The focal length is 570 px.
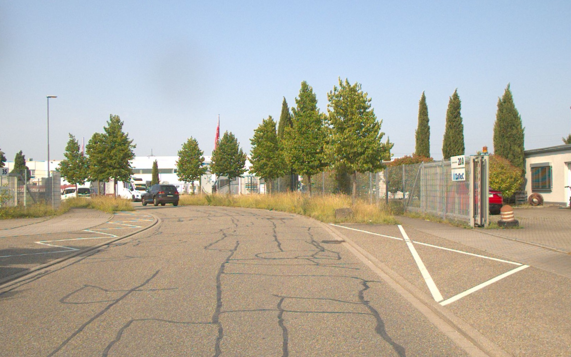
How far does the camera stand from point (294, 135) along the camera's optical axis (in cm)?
3050

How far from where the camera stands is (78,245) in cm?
1489

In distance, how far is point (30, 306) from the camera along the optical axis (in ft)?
24.6

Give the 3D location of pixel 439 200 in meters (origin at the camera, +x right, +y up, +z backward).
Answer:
(5.73, -0.79, -21.41)

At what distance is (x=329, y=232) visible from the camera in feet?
60.3

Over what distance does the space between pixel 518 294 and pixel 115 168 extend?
3277cm

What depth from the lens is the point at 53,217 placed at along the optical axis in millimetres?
25083

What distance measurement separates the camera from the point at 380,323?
6479 millimetres

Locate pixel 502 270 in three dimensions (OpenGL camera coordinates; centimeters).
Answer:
(357, -144, -946)

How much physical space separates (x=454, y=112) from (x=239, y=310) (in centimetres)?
3724

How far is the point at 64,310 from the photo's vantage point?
7179 mm

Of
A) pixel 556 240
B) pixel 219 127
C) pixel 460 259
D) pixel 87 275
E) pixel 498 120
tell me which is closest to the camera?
pixel 87 275

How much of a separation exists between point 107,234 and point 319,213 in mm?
9310

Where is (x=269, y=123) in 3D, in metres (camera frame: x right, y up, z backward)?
(-1.08, 3.52, -38.22)

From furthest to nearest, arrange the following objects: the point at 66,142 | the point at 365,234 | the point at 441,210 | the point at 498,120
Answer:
the point at 66,142 > the point at 498,120 > the point at 441,210 > the point at 365,234

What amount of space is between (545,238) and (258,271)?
820cm

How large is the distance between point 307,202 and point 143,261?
630 inches

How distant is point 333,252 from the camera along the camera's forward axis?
12850mm

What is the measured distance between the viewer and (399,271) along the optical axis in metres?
9.92

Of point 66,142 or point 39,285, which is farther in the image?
point 66,142

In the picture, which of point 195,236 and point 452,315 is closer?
point 452,315

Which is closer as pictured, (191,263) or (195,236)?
(191,263)

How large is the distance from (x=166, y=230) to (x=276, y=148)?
19857 millimetres
